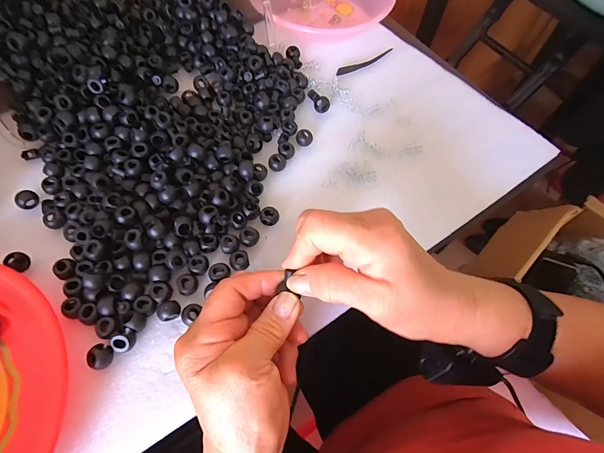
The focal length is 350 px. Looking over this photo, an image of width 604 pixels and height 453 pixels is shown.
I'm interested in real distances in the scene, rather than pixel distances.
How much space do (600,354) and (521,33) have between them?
1.397 m

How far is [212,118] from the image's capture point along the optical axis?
0.372m

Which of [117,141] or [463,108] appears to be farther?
[463,108]

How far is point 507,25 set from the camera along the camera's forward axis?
4.181ft

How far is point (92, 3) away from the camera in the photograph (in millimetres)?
391

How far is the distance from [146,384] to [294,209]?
0.188 meters

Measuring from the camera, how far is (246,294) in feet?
0.772

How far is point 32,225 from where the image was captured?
31.8cm

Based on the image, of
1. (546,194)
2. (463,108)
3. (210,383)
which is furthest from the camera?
(546,194)

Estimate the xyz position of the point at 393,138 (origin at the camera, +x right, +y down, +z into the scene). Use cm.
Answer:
(10.0, -9.5, 37.7)

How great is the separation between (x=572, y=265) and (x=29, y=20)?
76.6cm

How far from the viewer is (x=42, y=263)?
298 millimetres

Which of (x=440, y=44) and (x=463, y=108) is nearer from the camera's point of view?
(x=463, y=108)

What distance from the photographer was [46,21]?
35.4 cm

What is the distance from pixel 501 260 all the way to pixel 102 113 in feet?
1.932

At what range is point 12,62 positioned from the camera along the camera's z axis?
343 mm

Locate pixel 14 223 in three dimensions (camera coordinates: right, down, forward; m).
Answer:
(-0.264, -0.002, 0.318)

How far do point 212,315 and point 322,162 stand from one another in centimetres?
20.4

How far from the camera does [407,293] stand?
196 mm

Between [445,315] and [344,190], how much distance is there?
16.8 centimetres

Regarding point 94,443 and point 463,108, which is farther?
point 463,108

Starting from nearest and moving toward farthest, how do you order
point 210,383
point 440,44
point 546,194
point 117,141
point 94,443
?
point 210,383 → point 94,443 → point 117,141 → point 440,44 → point 546,194

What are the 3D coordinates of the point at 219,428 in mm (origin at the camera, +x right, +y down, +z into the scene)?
(-47, 115, 199)
